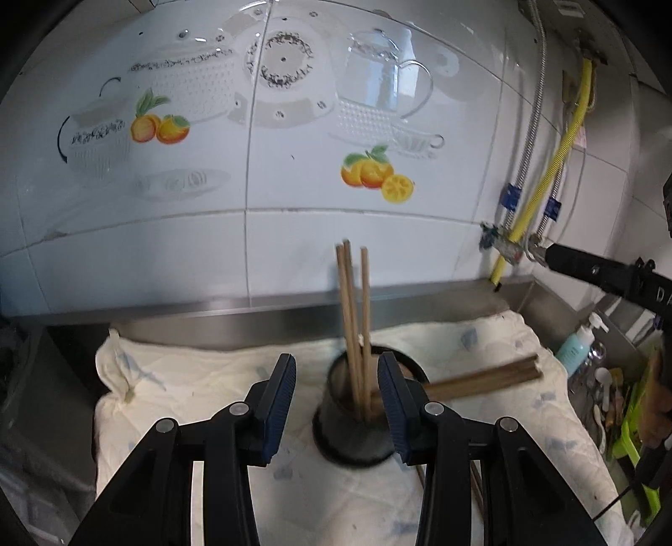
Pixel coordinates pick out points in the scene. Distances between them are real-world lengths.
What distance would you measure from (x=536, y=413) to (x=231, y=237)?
542 mm

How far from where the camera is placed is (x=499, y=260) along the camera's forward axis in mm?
439

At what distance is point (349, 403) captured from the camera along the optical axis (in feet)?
0.830

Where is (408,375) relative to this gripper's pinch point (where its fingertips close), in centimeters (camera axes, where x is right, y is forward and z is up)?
(7.7, 13.0, -5.5)

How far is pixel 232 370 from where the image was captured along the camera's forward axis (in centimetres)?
31.6

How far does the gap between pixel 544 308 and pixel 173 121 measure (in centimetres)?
76.8

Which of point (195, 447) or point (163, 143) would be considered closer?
point (195, 447)

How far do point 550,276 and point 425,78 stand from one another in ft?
1.801

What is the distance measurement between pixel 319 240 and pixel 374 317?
0.139m

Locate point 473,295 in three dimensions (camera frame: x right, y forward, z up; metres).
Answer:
(0.253, 0.435, -0.007)

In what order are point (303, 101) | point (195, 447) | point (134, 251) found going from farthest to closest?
1. point (134, 251)
2. point (303, 101)
3. point (195, 447)

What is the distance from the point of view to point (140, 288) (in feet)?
0.815

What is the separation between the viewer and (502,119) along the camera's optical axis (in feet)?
0.884

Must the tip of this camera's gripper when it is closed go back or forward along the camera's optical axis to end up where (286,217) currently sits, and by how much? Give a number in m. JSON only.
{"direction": "forward", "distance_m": 0.141}

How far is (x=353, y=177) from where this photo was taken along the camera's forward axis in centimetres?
26.9

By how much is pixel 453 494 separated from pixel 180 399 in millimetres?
346

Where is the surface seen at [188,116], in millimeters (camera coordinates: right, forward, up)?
(-138, 172, 164)

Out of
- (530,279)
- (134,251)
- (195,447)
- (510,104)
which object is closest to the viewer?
(195,447)

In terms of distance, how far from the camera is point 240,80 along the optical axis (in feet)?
0.555

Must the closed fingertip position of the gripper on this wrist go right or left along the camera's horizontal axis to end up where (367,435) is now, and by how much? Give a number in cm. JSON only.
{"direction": "right", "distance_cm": 2.8}

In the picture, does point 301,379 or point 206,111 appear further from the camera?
point 301,379

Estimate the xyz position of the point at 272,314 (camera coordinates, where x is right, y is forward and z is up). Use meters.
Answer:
(-0.077, 0.305, -0.027)

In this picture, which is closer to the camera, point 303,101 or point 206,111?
point 206,111

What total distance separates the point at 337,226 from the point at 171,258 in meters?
0.197

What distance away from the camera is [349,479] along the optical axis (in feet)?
0.777

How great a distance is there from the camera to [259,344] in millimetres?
323

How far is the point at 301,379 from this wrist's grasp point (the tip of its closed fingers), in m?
0.238
